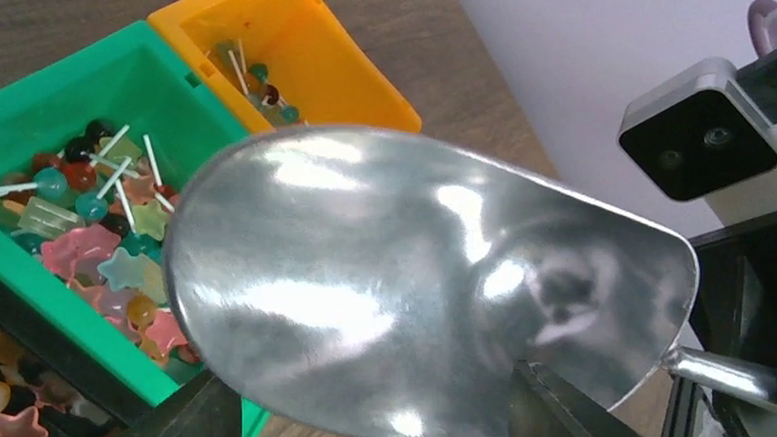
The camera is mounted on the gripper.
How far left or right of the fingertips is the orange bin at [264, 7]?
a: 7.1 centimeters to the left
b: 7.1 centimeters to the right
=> a
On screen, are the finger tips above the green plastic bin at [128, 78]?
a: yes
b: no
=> b
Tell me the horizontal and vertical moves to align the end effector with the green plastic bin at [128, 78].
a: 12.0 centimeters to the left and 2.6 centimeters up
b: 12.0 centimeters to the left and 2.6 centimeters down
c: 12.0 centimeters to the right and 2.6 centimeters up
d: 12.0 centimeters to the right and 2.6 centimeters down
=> a
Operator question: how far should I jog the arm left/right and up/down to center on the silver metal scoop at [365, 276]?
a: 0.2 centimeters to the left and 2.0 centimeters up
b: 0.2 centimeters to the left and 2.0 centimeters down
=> a
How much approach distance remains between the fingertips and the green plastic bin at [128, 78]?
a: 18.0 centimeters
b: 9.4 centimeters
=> a
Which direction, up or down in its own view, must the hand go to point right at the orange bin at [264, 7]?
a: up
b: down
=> a
